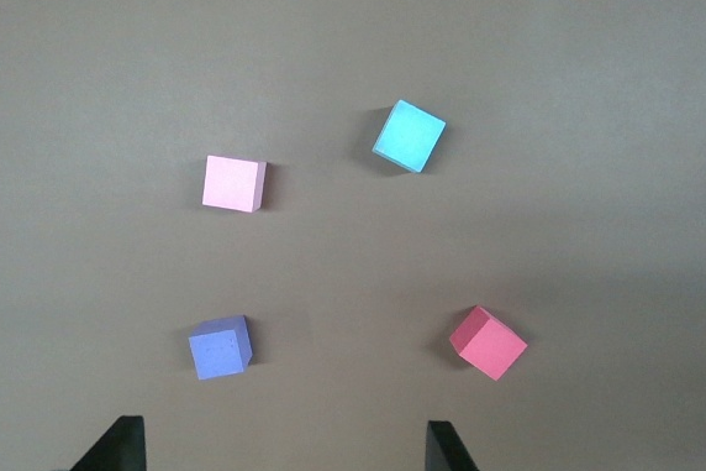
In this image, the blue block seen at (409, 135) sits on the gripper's right.
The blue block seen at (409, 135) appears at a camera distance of fifty-four centimetres.
